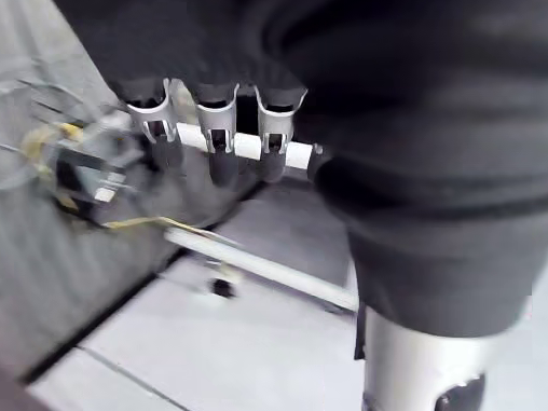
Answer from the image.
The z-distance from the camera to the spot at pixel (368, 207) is 60 millimetres.
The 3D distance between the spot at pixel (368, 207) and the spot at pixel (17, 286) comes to 817 millimetres.
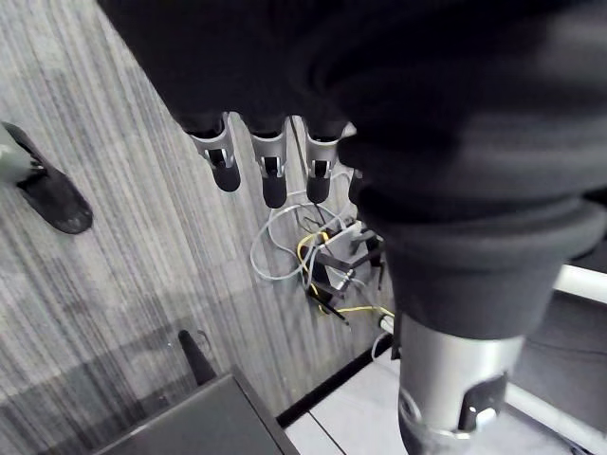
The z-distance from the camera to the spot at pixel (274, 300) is 748 millimetres.
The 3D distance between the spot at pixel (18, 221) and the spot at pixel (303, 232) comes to 538 millimetres.
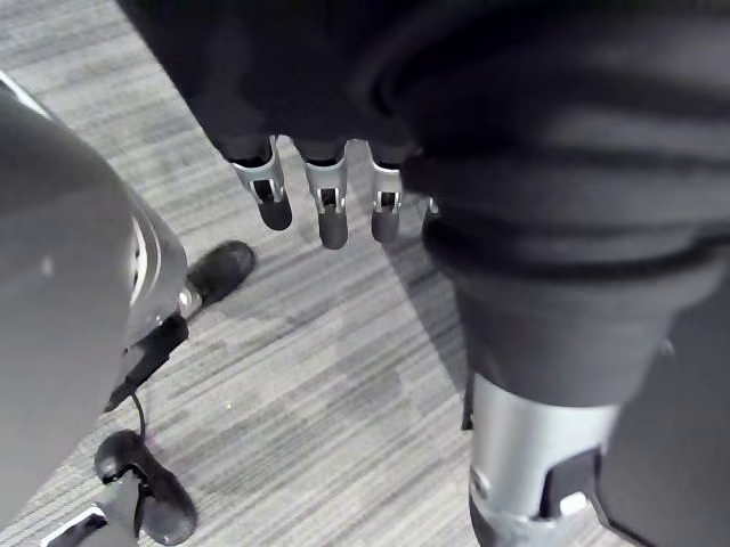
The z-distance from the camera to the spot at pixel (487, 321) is 72 millimetres.
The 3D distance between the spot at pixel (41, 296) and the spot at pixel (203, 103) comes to 58 millimetres.
